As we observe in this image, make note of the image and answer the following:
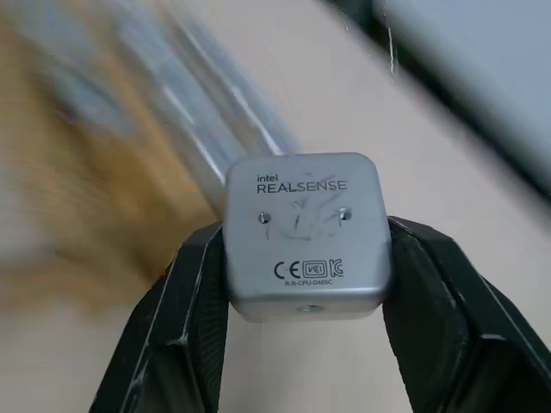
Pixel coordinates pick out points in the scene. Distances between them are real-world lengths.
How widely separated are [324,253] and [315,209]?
0.47 inches

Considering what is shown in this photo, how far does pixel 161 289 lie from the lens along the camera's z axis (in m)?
0.065

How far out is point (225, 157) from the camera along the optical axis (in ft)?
0.617

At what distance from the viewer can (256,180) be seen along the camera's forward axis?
3.64 inches

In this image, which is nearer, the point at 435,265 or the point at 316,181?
the point at 435,265

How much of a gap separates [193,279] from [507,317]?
57 mm

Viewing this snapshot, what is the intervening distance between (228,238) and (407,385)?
51 mm

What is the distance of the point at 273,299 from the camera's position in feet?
0.257

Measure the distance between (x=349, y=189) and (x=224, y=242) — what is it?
35 millimetres

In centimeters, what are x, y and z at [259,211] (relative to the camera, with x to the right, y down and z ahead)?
(-0.3, 0.2, 8.8)

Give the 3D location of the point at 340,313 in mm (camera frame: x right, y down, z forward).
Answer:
(18, 29, 89)

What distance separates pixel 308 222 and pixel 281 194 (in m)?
0.011

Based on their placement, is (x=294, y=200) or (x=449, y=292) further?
(x=294, y=200)

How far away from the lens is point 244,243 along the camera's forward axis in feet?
0.273

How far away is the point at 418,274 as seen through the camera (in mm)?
67

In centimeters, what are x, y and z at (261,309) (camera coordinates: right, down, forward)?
(-0.2, 2.6, 8.3)

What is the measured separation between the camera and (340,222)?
0.281 feet

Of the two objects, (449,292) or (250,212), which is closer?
(449,292)

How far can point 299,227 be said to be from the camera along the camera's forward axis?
85 millimetres

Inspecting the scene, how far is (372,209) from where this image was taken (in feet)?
0.286
